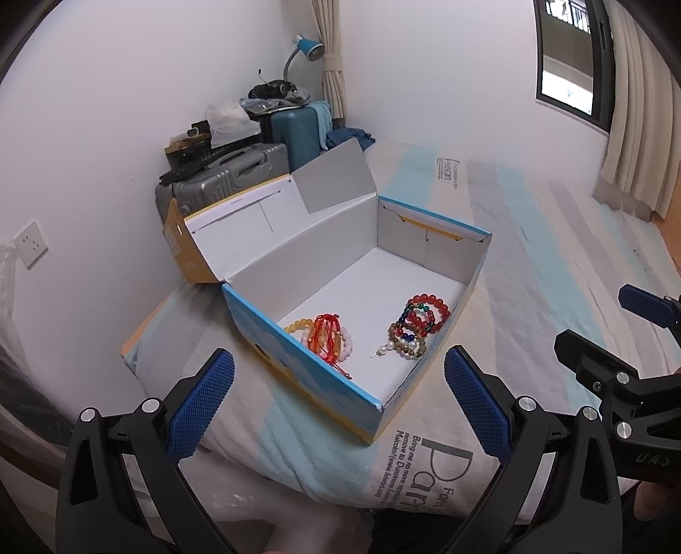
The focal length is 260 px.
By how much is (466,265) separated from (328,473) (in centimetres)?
38.9

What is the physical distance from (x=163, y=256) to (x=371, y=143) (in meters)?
1.020

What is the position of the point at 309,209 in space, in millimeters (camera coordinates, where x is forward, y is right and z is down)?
(636, -71, -175)

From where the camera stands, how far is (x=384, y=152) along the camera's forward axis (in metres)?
1.067

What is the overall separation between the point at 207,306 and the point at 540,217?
3.339ft

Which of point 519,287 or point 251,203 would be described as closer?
point 519,287

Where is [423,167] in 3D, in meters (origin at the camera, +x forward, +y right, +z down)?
(0.971, 0.351, -0.463)

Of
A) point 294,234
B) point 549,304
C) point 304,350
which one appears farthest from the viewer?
point 549,304

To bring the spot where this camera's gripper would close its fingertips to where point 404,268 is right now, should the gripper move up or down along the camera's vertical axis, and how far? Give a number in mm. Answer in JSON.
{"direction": "up", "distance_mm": 56}

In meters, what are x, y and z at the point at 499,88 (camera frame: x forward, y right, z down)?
(0.793, 0.753, -0.892)

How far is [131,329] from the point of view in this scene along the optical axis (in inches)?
26.67

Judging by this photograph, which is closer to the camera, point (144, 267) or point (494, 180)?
point (144, 267)

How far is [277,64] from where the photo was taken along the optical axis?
36.76 inches

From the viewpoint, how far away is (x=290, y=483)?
0.821 feet

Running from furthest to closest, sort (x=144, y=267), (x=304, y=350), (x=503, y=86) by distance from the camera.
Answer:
1. (x=503, y=86)
2. (x=144, y=267)
3. (x=304, y=350)

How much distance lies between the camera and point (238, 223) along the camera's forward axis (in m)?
0.525

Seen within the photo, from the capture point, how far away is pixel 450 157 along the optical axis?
40.45 inches

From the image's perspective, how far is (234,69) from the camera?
0.742m

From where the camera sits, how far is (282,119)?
32.49 inches

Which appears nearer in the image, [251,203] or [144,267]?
[251,203]

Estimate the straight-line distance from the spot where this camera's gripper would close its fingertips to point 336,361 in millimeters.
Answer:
211

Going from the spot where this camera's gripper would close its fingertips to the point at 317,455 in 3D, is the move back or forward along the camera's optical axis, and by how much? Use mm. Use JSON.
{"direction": "forward", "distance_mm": 120}

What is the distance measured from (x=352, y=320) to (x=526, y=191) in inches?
39.40

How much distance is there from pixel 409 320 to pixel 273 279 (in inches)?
8.24

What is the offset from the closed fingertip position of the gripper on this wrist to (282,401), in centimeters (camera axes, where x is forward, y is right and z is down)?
(16.4, -6.8, 11.6)

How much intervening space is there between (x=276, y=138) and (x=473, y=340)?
3.047ft

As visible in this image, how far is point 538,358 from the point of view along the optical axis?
313 mm
